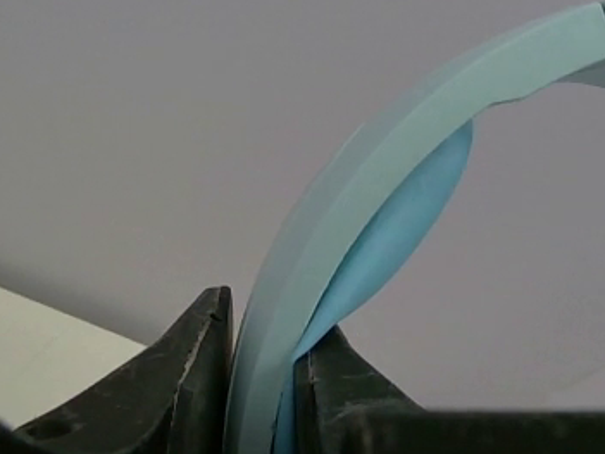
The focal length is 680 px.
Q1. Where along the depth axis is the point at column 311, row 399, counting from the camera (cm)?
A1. roughly 8.6 cm

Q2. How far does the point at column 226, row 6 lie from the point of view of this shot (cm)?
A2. roughly 50.2 cm

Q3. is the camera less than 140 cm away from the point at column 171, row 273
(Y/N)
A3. Y

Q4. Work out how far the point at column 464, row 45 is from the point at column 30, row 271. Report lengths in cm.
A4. roughly 46.5 cm

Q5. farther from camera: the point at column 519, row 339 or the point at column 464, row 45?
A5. the point at column 519, row 339

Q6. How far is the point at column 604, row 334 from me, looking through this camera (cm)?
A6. roughly 82.8 cm

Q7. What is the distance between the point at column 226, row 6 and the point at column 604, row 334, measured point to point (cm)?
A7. roughly 61.0 cm

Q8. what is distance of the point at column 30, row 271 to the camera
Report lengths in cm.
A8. roughly 67.5 cm

